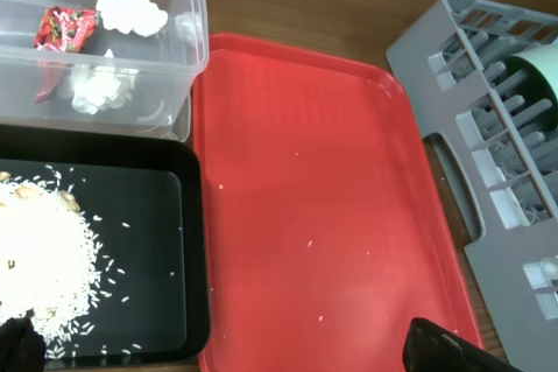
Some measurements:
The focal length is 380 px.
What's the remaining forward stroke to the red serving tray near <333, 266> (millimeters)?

~245 mm

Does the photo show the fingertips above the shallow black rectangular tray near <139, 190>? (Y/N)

N

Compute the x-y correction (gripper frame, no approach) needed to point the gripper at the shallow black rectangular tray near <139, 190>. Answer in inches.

Left by 3.1 in, then down by 2.8 in

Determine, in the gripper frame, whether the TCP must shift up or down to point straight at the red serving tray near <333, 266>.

Down

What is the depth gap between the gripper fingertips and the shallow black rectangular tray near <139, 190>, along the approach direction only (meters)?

~0.252 m

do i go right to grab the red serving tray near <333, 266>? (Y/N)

Y

